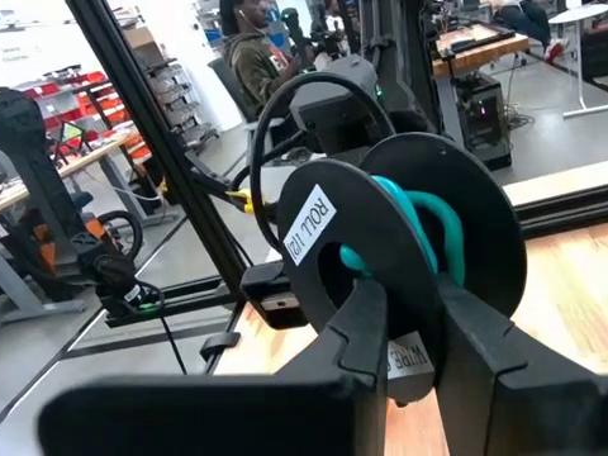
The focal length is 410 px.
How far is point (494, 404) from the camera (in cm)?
6.1
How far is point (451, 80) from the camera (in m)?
2.004
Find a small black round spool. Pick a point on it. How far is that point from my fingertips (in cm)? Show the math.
Where the fingertips would meet: at (403, 295), depth ≈ 10.9 cm
Small black round spool: at (418, 158), depth ≈ 10.6 cm
Forward = object depth - fingertip depth = 10.6 - 10.9 = -0.3 cm
Right of the fingertips ≈ 0.4 cm
Down from the fingertips ≈ -3.6 cm
Total distance = sqrt(forward^2 + right^2 + down^2) = sqrt((-0.3)^2 + 0.4^2 + (-3.6)^2) = 3.6 cm
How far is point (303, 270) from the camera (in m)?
0.109
